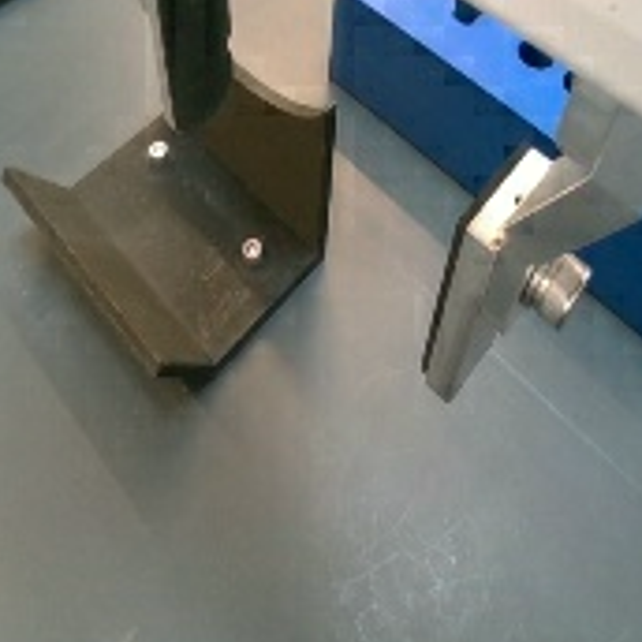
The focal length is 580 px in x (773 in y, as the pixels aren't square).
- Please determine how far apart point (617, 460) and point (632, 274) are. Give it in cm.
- 6.7 cm.
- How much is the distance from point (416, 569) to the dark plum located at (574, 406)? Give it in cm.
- There isn't a dark plum in this view.
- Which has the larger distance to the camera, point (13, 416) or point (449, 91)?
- Point (449, 91).
